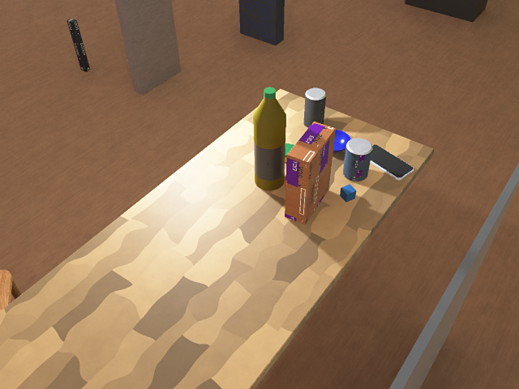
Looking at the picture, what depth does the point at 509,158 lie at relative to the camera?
9.692 feet

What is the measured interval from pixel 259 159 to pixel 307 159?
0.693 feet

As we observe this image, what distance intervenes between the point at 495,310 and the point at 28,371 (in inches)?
74.93

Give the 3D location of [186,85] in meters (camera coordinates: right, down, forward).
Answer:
(-0.501, -0.752, 3.540)

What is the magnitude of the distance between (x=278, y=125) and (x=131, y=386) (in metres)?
0.71

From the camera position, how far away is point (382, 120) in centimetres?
322.8

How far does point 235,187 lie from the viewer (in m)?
1.50

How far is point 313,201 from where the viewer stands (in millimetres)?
1379

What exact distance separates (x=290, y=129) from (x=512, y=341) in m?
1.33

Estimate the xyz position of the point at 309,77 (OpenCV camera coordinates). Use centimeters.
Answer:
(34.9, -82.1, 359.5)

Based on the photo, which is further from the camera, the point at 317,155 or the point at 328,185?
the point at 328,185

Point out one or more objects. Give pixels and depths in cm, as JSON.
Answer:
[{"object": "can", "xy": [314, 106], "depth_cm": 162.0}]

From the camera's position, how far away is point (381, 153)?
1.58 meters

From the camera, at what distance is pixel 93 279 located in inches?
49.88

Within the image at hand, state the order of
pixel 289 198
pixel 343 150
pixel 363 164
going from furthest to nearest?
pixel 343 150 > pixel 363 164 > pixel 289 198

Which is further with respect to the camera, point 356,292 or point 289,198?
point 356,292

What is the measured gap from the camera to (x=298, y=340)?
7.037 ft

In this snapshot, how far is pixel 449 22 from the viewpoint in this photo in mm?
4157
